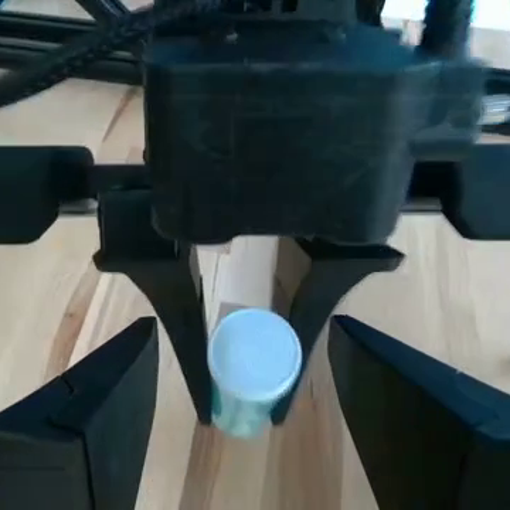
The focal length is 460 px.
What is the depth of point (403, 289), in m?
0.33
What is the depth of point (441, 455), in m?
0.06
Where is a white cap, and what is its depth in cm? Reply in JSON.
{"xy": [252, 346], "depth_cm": 12.7}
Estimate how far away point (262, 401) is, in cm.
12.4
